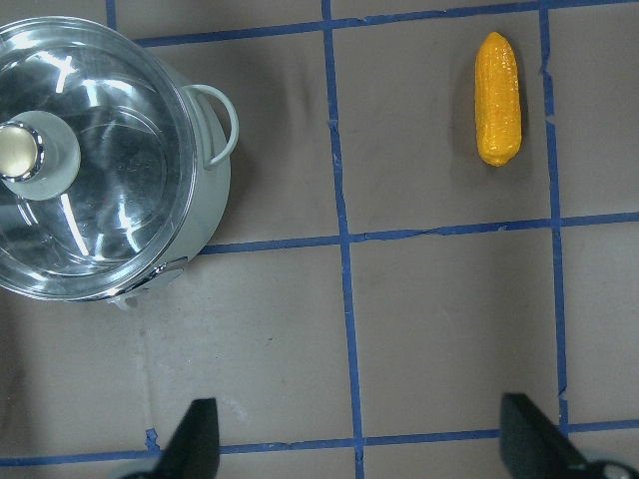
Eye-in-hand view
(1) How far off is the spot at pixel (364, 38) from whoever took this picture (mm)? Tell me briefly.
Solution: The camera is 507 millimetres from the spot at pixel (364, 38).
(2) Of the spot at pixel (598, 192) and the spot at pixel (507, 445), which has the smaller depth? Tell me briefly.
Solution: The spot at pixel (507, 445).
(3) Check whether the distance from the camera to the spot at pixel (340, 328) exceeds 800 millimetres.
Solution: No.
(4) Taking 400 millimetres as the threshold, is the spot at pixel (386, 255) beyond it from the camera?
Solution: Yes.
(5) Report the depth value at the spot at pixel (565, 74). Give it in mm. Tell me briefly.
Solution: It's about 503 millimetres away.
